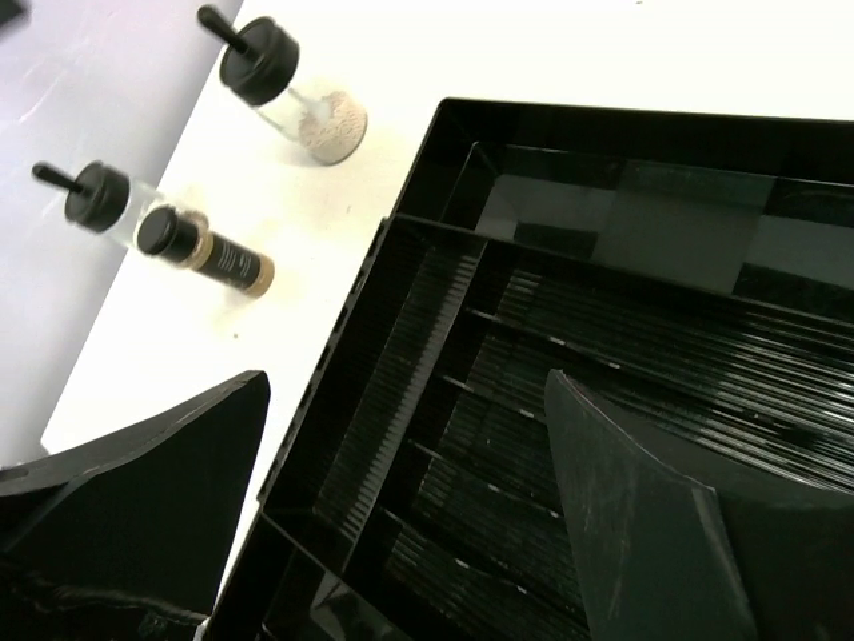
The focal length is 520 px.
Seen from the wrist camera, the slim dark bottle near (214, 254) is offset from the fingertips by 0.167 meters left.
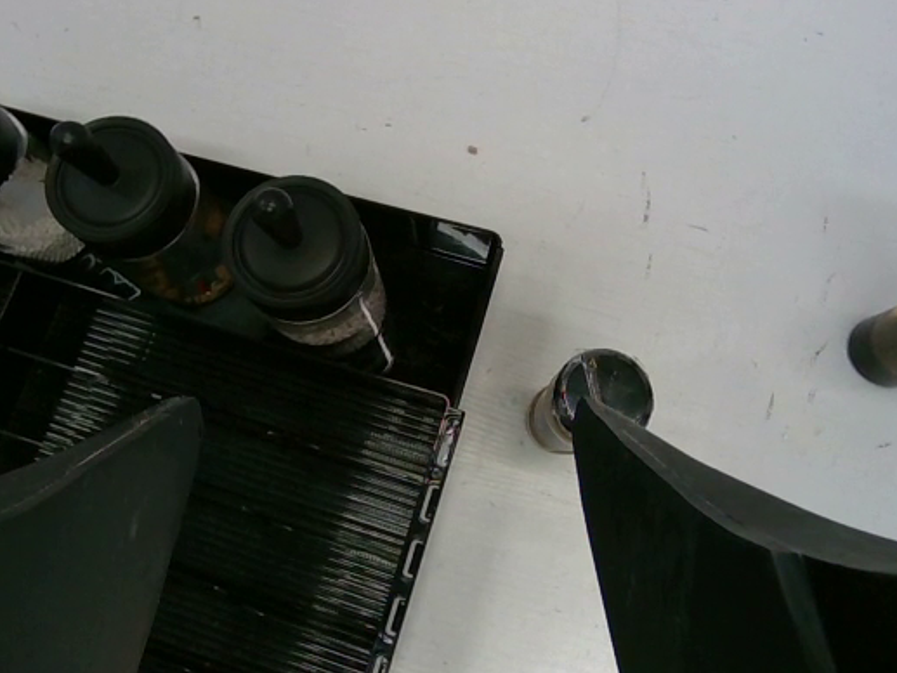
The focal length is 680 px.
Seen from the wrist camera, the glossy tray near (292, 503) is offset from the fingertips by 0.061 meters left.
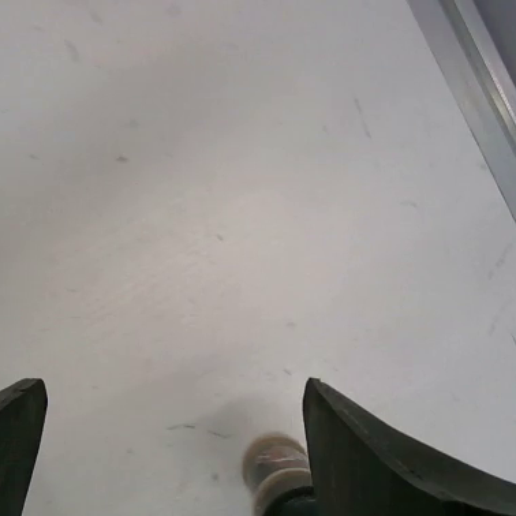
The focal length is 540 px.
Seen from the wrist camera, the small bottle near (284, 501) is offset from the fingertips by 0.041 meters right.
